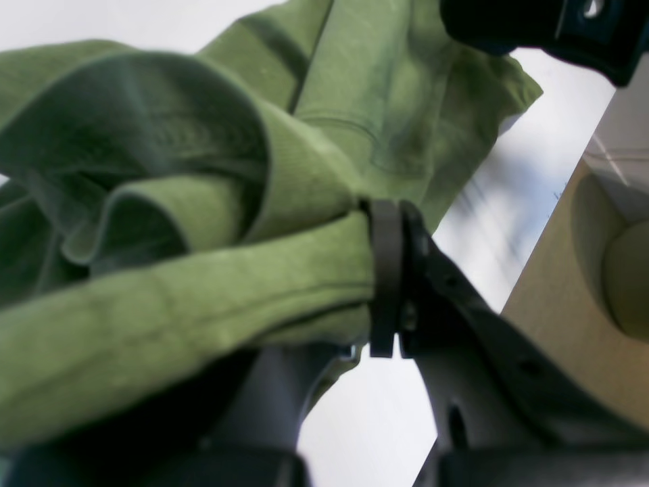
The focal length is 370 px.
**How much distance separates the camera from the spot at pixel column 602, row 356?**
Approximately 4.5 feet.

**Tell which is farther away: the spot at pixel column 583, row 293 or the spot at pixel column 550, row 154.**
The more distant is the spot at pixel column 583, row 293.

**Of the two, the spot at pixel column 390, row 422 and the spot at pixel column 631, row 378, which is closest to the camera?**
The spot at pixel column 390, row 422 is nearer the lens.

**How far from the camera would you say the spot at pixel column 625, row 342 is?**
Depth: 4.7 feet.

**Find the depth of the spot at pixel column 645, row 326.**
4.5 feet from the camera.

